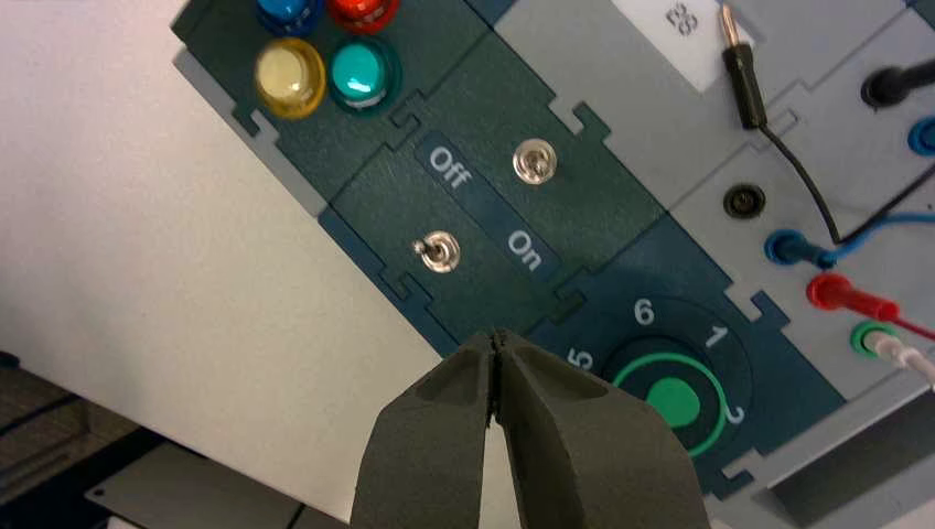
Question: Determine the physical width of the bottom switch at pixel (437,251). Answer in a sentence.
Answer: A gripper closing on the bottom switch at pixel (437,251) needs an opening of about 1.7 cm.

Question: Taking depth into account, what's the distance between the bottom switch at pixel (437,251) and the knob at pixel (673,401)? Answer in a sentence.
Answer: The actual distance between the bottom switch at pixel (437,251) and the knob at pixel (673,401) is close to 10.8 cm.

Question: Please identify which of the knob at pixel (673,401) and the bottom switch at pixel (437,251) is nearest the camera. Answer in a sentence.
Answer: Out of the knob at pixel (673,401) and the bottom switch at pixel (437,251), closest to the camera is the knob.

